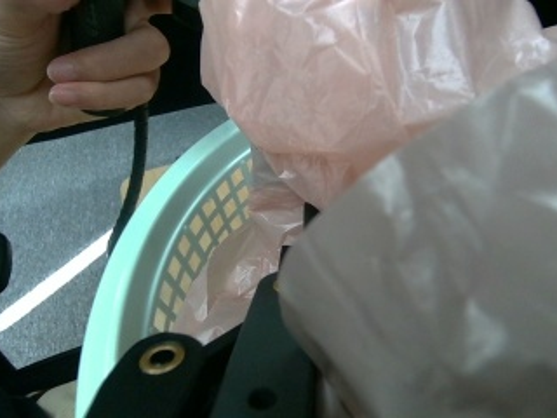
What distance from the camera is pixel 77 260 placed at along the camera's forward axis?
1398mm

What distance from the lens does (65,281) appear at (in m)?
1.344

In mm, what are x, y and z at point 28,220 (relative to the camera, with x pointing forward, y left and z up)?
(1538, 964, -44)

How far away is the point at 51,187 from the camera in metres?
1.653

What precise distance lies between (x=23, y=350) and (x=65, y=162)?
33.87 inches

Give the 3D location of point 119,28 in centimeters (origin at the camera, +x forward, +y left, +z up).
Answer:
(21.3, 8.7, 9.9)

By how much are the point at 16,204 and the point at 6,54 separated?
1668 millimetres

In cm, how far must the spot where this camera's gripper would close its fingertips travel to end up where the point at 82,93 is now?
17.3

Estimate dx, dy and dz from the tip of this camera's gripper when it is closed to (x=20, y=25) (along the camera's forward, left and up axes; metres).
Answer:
(0.081, 0.142, 0.095)

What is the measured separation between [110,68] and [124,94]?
0.051 ft

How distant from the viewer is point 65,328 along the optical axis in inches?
48.49

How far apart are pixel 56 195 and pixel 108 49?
1625 mm

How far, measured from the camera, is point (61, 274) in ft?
4.479

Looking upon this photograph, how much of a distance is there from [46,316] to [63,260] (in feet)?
0.694

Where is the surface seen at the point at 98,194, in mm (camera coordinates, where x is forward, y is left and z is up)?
(1610, 735, 61)

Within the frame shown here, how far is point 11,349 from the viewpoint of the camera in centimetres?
119.9

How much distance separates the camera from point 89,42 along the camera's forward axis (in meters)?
0.211

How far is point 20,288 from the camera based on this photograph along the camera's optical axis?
4.387 feet

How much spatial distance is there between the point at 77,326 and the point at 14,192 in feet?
2.473

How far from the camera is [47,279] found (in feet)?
4.444
